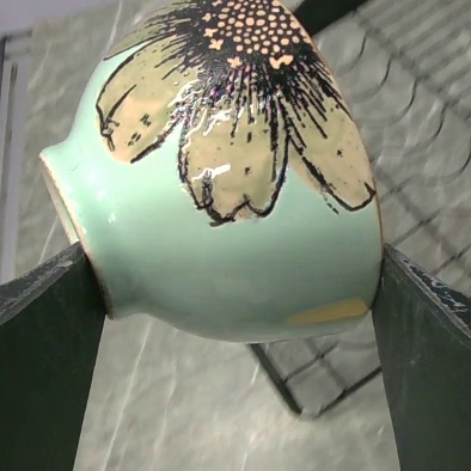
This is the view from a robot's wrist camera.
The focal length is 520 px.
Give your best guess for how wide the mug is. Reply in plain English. Around 7.0cm, I'd say.
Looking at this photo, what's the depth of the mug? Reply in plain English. Roughly 11.6cm.
